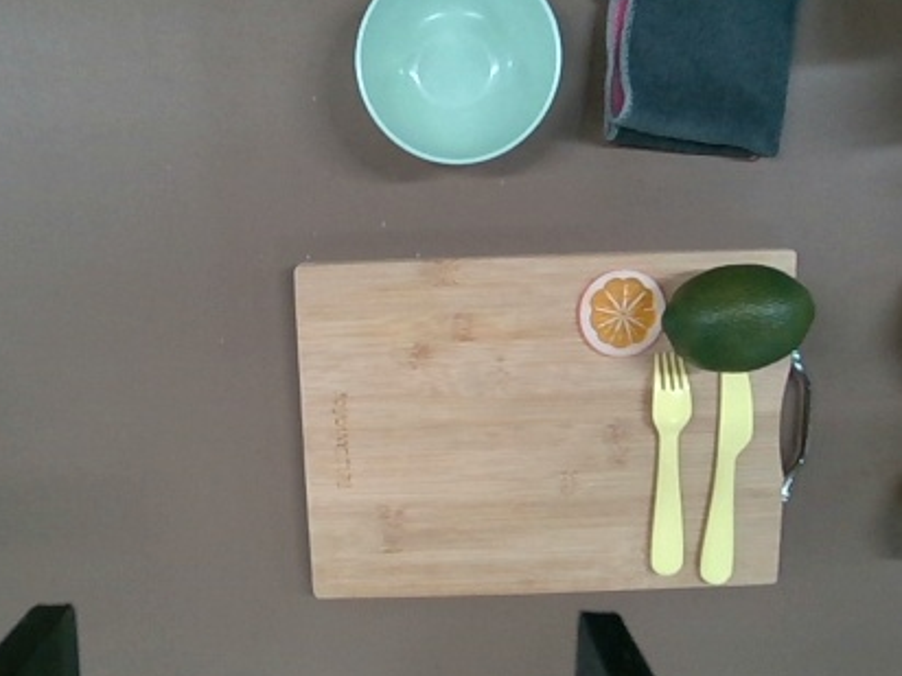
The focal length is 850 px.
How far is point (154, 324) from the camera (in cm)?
57.7
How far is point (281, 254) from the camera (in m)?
0.57
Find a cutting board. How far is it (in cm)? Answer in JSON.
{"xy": [480, 456], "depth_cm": 57.8}
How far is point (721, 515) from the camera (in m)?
0.58
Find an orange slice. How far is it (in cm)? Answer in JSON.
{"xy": [620, 307], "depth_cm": 55.2}
